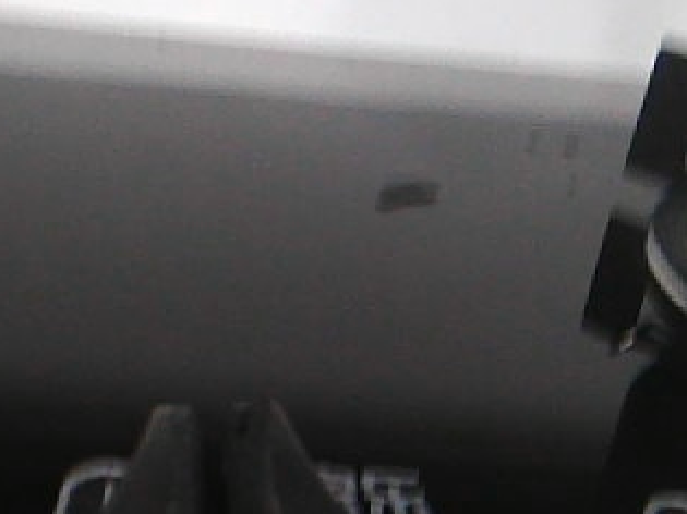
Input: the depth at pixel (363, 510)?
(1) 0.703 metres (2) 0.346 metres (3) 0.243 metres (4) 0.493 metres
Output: 3
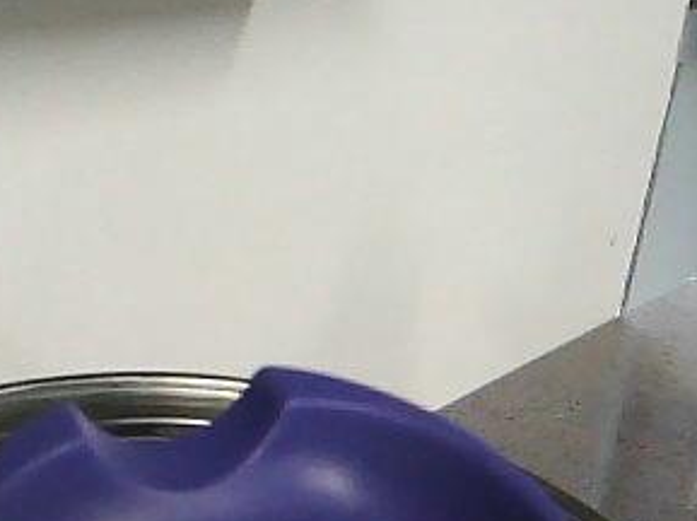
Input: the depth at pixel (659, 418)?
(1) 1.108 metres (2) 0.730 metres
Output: 2
